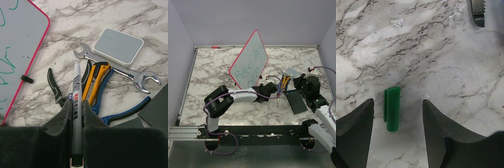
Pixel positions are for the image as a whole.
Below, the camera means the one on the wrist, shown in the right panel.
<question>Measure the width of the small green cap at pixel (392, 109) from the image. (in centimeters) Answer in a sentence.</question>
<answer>Measured across, the small green cap at pixel (392, 109) comes to 1.5 centimeters.</answer>
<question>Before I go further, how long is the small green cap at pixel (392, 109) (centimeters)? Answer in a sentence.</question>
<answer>Along its longest axis, the small green cap at pixel (392, 109) measures 4.2 centimeters.</answer>
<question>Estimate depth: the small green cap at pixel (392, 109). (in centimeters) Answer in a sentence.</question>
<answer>From the lens, the small green cap at pixel (392, 109) is about 15.2 centimeters away.</answer>
